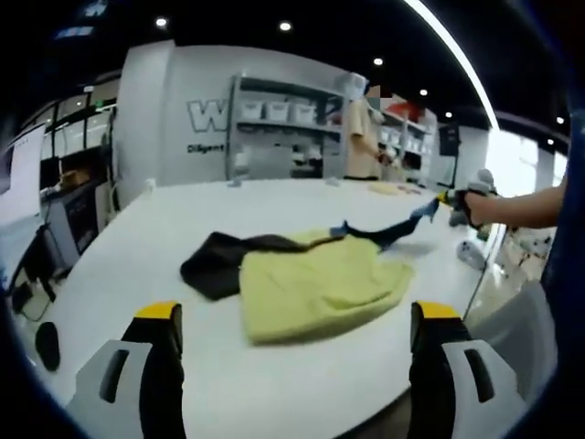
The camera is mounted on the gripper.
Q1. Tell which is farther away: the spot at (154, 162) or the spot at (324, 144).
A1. That's the spot at (324, 144).

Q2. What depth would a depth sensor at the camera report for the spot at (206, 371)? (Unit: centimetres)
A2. Around 16 cm.

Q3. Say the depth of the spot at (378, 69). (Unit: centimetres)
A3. It's about 298 cm away.

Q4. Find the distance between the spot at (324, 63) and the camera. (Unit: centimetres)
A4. Approximately 260 cm.

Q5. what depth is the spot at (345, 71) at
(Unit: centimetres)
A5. Somewhere near 280 cm.

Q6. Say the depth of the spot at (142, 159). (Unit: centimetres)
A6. It's roughly 180 cm from the lens.

